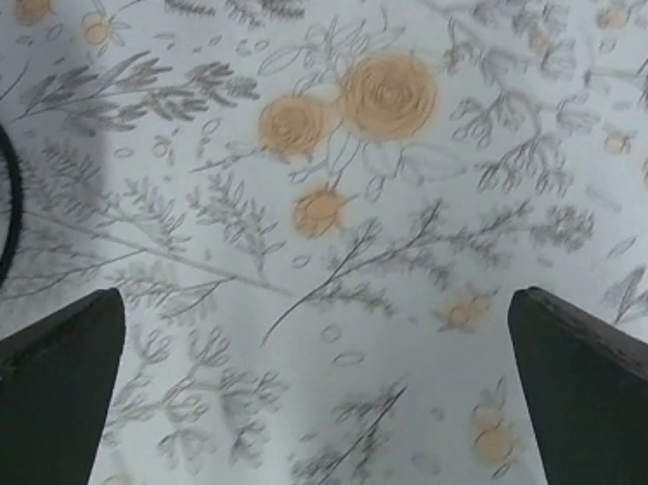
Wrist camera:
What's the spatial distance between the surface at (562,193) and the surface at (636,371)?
The real-world distance between the surface at (562,193) and the surface at (636,371) is approximately 6.6 inches.
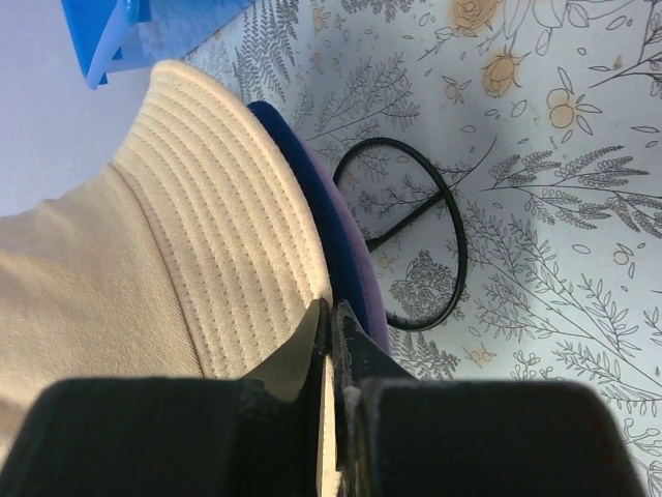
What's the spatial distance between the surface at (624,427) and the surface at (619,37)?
The real-world distance between the surface at (624,427) and the surface at (619,37) is approximately 6.8 inches.
